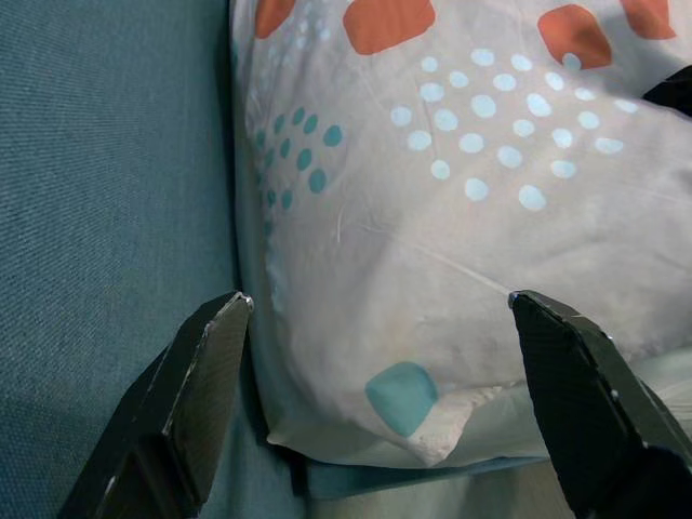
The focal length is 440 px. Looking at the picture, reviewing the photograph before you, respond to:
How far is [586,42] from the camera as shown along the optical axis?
0.820ft

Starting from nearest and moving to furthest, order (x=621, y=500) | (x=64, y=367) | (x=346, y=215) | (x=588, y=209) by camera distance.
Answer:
1. (x=621, y=500)
2. (x=64, y=367)
3. (x=588, y=209)
4. (x=346, y=215)

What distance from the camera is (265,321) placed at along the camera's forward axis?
28.9 centimetres

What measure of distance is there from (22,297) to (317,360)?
0.445 feet

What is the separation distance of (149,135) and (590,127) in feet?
0.73

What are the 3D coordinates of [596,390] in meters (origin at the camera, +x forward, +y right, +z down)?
(0.075, 0.042, 0.022)

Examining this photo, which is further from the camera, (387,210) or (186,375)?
(387,210)

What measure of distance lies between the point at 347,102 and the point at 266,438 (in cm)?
25.7

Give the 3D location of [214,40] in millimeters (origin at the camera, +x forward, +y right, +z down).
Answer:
(413, -130, -208)

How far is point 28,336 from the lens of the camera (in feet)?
0.38

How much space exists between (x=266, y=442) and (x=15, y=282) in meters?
0.28

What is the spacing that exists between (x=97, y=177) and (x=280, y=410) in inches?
7.69

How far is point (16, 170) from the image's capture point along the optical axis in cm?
11.9

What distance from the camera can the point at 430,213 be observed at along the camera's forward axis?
0.727ft

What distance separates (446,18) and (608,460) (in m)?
0.27

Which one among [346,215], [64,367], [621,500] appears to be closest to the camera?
[621,500]

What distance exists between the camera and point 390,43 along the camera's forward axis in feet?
0.91

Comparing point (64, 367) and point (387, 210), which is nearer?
point (64, 367)

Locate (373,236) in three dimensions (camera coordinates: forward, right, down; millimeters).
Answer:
(228, 11, -13)

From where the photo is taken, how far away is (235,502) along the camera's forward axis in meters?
0.26

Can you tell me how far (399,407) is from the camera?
0.22 metres

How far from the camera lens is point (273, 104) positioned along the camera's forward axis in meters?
0.32

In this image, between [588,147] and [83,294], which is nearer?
[83,294]
